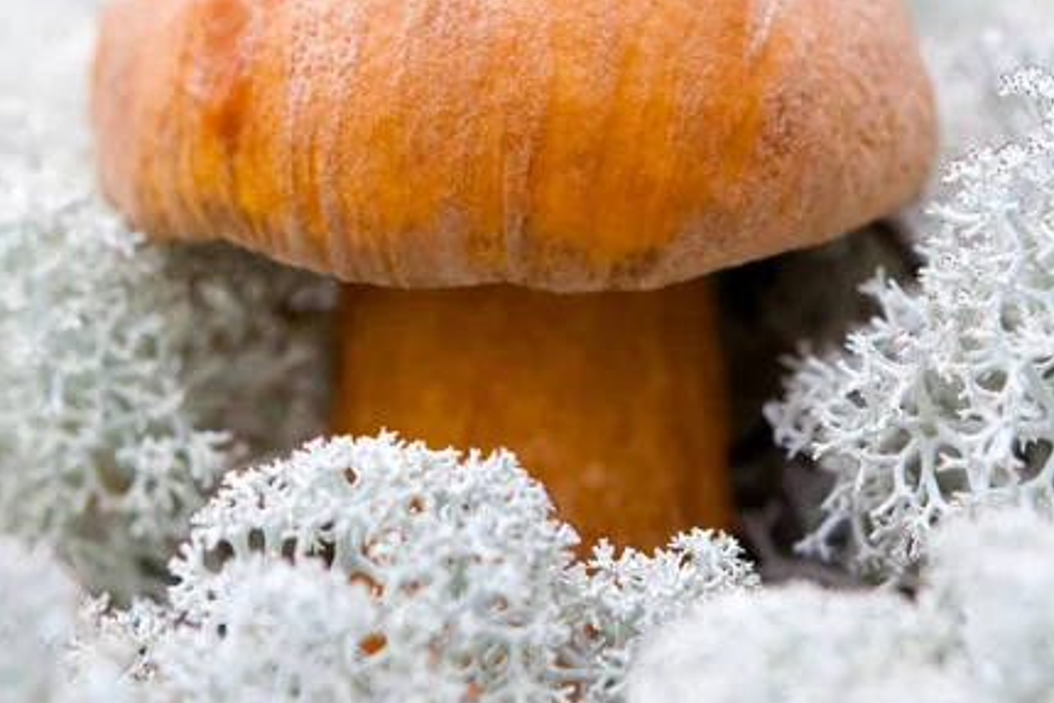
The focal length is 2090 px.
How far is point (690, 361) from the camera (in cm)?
15.8
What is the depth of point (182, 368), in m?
0.164
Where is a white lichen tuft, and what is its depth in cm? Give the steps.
Position in the image: (403, 623)
Edges: (153, 652), (751, 584)
Size in pixels = sqrt((751 - 153)^2 + (652 - 584)^2) = 602 px
Actual size: about 3.5 cm
Depth = focal length * actual size / size in pixels = 2090 * 3.5 / 602 = 12.2 cm
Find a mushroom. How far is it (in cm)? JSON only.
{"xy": [513, 106], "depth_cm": 13.4}
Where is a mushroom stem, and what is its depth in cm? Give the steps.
Position in the image: (555, 393)
Edges: (339, 329), (726, 447)
Size in pixels = sqrt((726 - 339)^2 + (447 - 329)^2) = 405 px
Actual size: about 2.9 cm
Depth = focal length * actual size / size in pixels = 2090 * 2.9 / 405 = 15.0 cm
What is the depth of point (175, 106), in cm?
14.3
